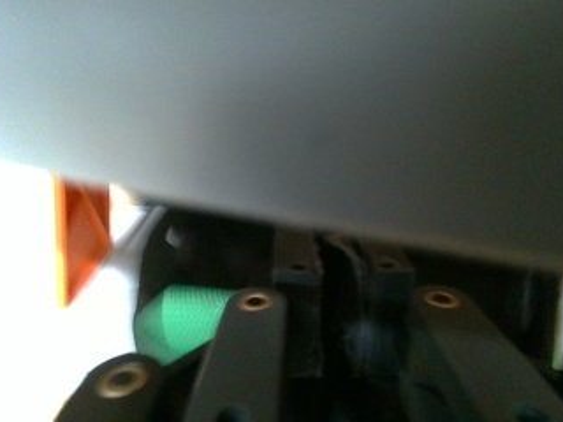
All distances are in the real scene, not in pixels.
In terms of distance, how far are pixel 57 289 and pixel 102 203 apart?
0.156 ft

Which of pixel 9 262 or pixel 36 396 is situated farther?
pixel 9 262

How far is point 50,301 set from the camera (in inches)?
7.58

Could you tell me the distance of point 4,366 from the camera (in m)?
0.183

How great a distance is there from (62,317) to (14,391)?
3.6cm

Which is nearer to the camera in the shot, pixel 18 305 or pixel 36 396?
pixel 36 396

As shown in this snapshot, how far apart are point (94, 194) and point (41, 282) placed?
6.4cm

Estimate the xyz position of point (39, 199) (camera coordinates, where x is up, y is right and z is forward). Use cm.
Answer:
(0.8, -16.0, 25.6)

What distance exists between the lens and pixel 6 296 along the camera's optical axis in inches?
8.22

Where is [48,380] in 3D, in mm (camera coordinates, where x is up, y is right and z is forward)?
(-74, -102, 168)

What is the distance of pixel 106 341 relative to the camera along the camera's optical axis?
17.8cm

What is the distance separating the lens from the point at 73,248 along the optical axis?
0.612 ft

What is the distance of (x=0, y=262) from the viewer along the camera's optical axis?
224 mm

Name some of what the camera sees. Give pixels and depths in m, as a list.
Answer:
- orange corner bracket [83, 238]: 0.192 m

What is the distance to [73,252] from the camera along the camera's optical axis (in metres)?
0.187

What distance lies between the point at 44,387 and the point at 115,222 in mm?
90

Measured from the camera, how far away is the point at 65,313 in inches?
7.41
